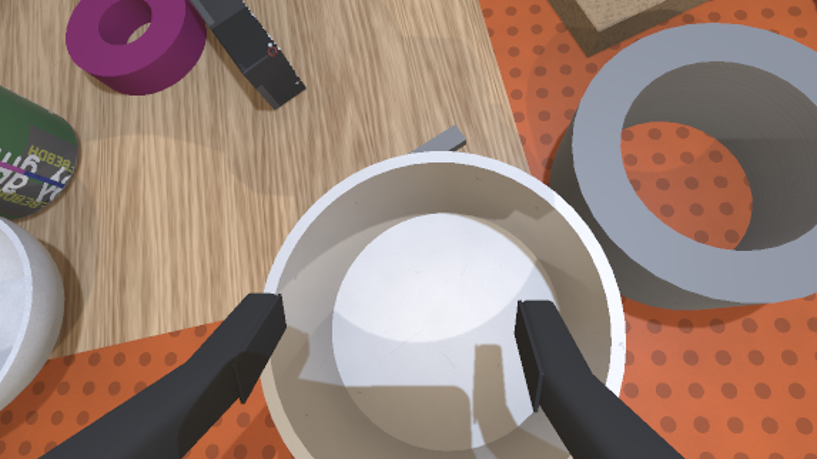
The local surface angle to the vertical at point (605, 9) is 90 deg.
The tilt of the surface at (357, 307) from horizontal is 0 deg.
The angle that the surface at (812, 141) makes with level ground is 90 deg.
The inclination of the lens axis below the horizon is 74 deg.
